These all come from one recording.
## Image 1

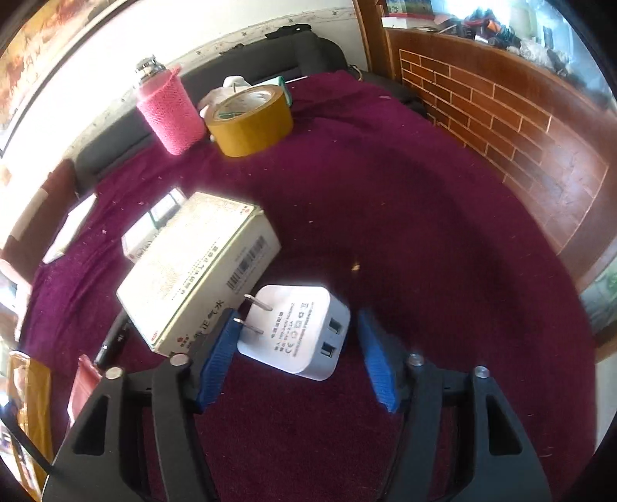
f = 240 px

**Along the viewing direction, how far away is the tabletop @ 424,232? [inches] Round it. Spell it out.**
Five inches

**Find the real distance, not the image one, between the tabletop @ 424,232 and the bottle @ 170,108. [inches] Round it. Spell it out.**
Fourteen inches

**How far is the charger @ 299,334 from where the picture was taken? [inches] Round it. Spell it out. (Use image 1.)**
Four inches

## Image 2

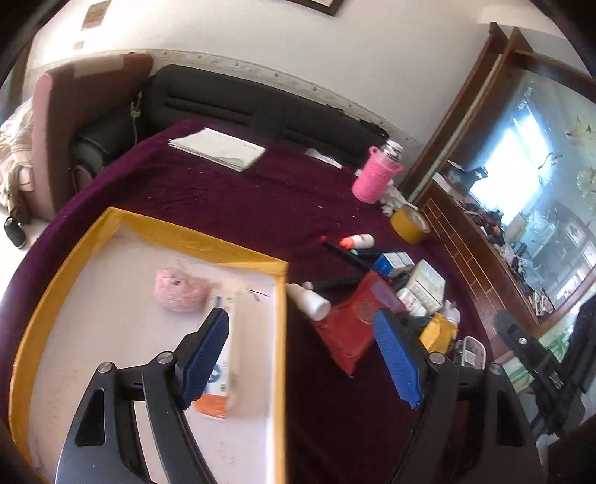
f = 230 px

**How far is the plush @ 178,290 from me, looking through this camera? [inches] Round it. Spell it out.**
Eight inches

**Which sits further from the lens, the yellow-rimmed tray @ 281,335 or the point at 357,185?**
The point at 357,185

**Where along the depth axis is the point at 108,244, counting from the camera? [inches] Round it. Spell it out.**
Eight inches

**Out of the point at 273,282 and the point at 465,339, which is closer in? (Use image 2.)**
The point at 273,282

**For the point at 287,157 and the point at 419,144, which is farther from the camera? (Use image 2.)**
The point at 419,144

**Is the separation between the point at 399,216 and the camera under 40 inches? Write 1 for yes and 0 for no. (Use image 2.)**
1

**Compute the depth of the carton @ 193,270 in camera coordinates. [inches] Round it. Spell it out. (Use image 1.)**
Five inches

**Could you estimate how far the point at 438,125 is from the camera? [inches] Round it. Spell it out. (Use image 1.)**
Twenty-eight inches

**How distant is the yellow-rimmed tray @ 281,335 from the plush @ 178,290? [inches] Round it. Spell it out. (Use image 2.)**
Four inches

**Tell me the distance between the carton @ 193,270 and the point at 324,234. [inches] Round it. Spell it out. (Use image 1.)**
Three inches

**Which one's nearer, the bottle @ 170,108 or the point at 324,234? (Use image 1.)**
The point at 324,234

